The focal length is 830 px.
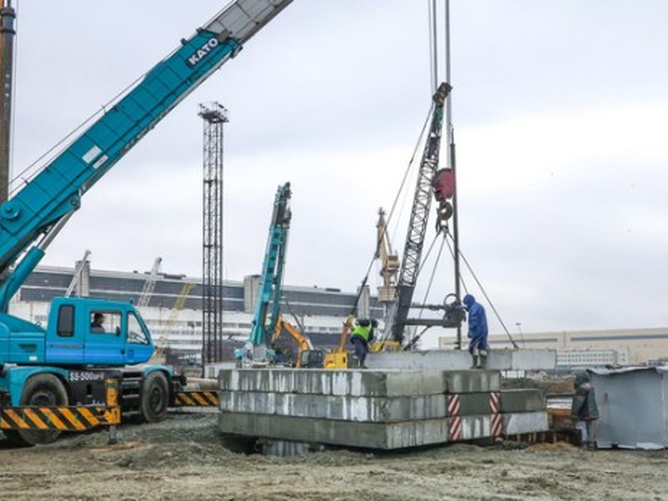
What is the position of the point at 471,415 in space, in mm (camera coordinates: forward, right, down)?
(12725, 2090, 2507)

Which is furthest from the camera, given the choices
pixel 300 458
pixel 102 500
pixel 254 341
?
pixel 254 341

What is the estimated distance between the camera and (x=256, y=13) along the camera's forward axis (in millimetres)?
17631

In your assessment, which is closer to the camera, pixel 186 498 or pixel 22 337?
pixel 186 498

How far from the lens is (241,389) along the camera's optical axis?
13983 mm

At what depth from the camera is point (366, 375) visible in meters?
11.6

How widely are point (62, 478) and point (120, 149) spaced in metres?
8.23

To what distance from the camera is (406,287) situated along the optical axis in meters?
38.9

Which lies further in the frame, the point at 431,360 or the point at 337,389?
the point at 431,360

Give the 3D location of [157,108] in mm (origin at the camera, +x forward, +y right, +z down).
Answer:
(16800, -3564, -2865)

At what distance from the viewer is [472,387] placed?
42.0 ft

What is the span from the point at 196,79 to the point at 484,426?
30.0 feet

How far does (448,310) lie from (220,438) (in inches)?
605

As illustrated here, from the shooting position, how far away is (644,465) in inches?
436

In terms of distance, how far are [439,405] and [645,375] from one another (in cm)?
359

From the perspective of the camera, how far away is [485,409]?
13.0 m

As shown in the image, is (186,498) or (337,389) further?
(337,389)

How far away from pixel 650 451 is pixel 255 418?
6.22 metres

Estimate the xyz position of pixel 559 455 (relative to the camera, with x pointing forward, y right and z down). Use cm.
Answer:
(1196, 321, 293)

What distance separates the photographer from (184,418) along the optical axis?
1802 cm

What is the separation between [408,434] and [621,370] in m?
4.18

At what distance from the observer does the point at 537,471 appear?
10146mm

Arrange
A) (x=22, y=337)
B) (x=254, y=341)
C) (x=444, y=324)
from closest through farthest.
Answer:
(x=22, y=337) < (x=444, y=324) < (x=254, y=341)
